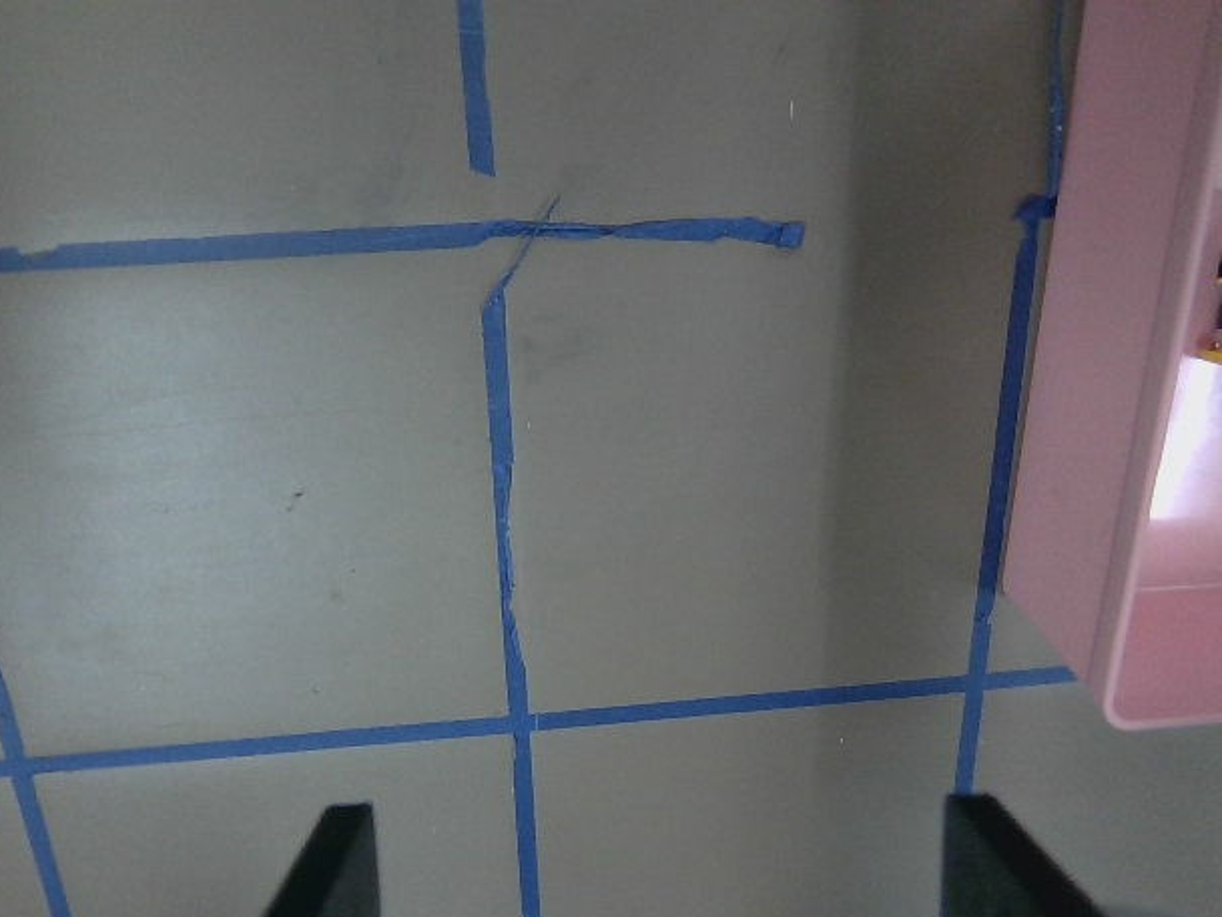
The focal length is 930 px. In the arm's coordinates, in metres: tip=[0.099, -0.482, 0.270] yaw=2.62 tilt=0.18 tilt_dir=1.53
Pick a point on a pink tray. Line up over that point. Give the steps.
Pink tray: pixel (1112, 566)
Spot straight below the gripper: (558, 448)
Gap right in the picture ≈ 0.216 m
Gap up in the picture ≈ -0.040 m
Picture right, in the arm's axes = (cos(yaw), sin(yaw)) = (cos(2.62), sin(2.62)) = (-0.867, 0.498)
Picture up, in the arm's axes = (-sin(yaw), cos(yaw)) = (-0.498, -0.867)
Move = gap right × picture right + gap up × picture up = 0.216 × (-0.867, 0.498) + (-0.040) × (-0.498, -0.867) = (-0.167, 0.142) m
New position = tip + move = (0.099, -0.482) + (-0.167, 0.142) = (-0.068, -0.340) m
Length of the move = √((-0.167)² + 0.142²) = 0.219 m
Already lined up (within 0.02 m)? 0.219 ≥ 0.02, so no
